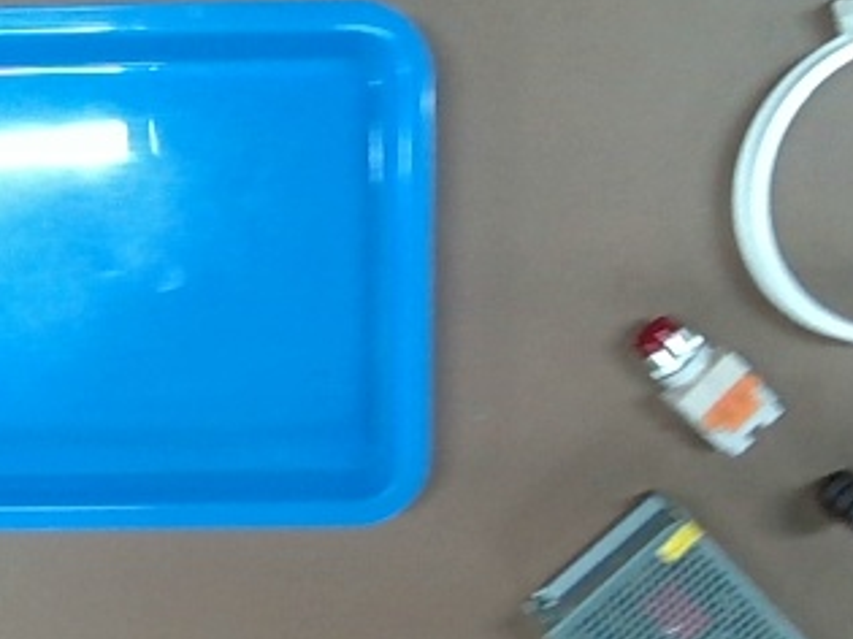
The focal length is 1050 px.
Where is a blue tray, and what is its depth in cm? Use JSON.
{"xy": [104, 253], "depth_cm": 56.0}
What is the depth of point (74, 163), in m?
0.549
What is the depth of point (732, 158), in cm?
54.8
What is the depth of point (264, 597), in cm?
60.7
